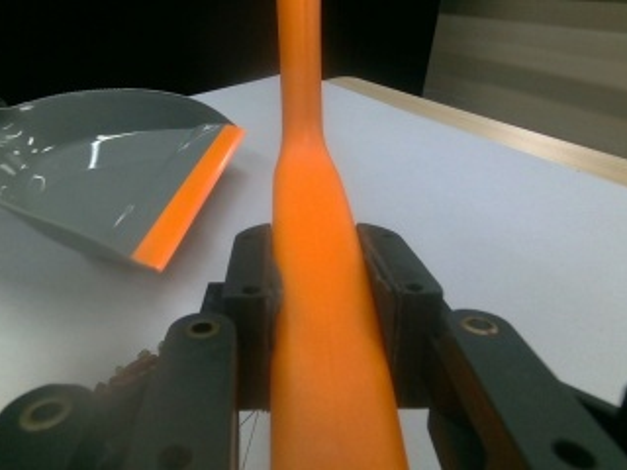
Prompt: Does the gap between the lens and the point at (471, 243) exceed 19 centimetres?
Response: Yes

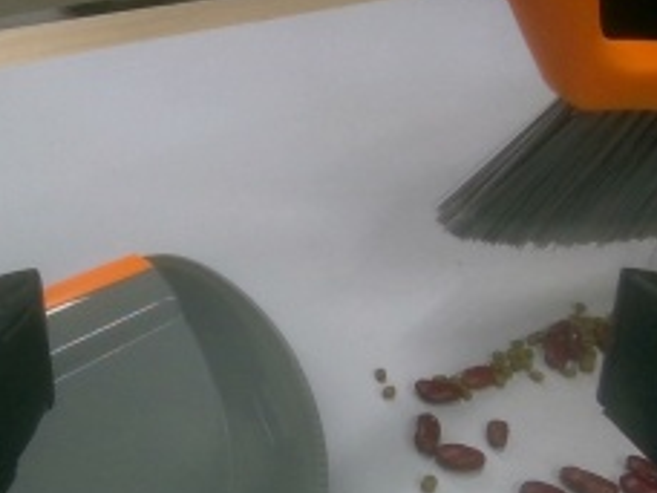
Prompt: Does the gap between the lens and the point at (396, 258) exceed 10 centimetres?
Response: Yes

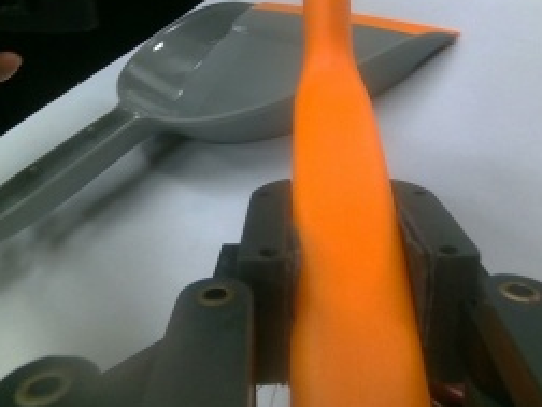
Prompt: Does the gap between the lens and the point at (246, 194) exceed 37 centimetres?
Response: No

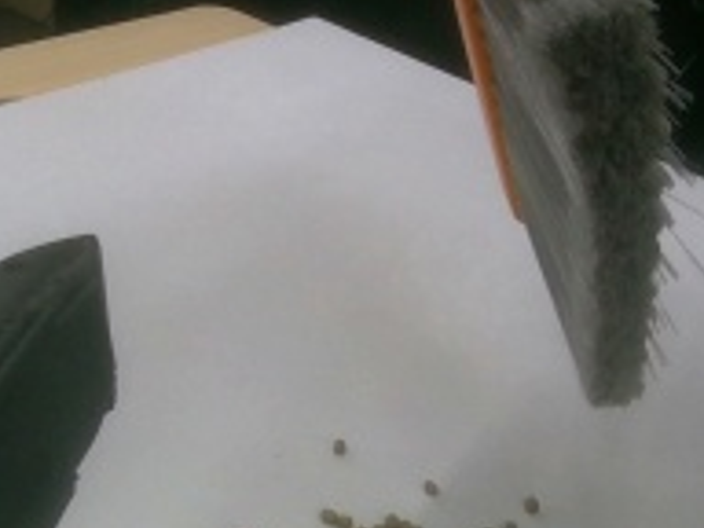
Prompt: Does the gap between the lens and the point at (170, 181) exceed 20 centimetres?
Response: Yes

